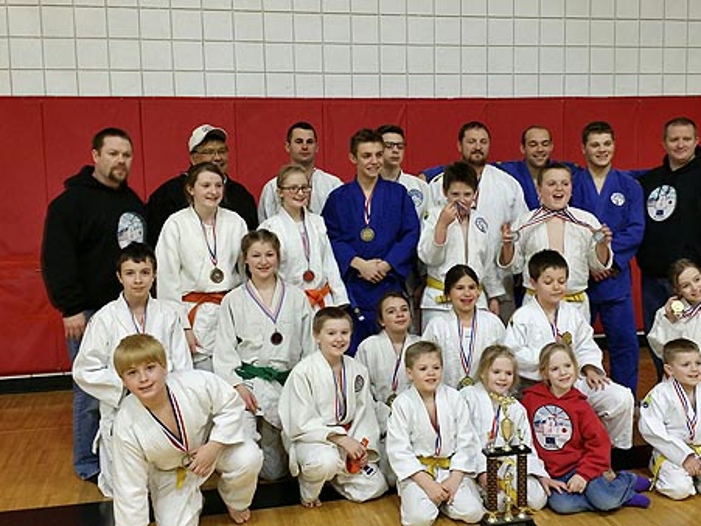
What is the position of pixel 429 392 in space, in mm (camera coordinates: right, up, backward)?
(384, -628, -3869)

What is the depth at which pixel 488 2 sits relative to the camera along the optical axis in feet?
21.4

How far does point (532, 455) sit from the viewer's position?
3838mm

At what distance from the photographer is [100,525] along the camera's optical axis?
3.77 metres

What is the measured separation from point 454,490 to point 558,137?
3823mm

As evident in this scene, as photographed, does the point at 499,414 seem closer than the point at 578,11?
Yes

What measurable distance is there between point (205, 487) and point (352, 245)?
5.08 ft

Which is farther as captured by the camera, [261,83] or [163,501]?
[261,83]

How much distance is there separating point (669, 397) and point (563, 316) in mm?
665

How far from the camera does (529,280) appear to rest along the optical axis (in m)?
4.41

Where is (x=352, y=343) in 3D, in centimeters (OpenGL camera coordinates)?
(1, -47, -475)

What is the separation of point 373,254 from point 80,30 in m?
3.01

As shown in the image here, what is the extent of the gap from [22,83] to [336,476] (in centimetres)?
386

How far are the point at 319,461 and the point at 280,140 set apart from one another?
3091mm

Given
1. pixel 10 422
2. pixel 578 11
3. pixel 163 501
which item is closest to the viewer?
pixel 163 501

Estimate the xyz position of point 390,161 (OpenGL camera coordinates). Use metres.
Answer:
(0.25, 0.62, -4.88)

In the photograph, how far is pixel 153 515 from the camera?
386cm

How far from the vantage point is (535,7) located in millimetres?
6588

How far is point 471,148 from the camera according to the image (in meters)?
4.84

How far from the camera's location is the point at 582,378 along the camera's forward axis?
4.24m

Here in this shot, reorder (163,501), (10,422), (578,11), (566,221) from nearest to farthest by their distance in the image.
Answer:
(163,501) → (566,221) → (10,422) → (578,11)

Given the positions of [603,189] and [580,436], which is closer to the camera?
[580,436]

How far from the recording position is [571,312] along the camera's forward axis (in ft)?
14.0
